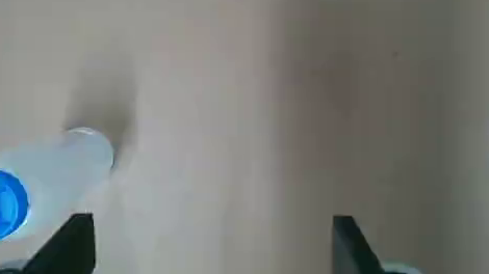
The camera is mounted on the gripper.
Query: In this picture, how far from the camera is the drink bottle located at (28, 184)?
Result: About 37.7 cm.
Query: how much left or right till im lined up with the drink bottle located at (28, 184)
Result: 19.1 cm to the left.
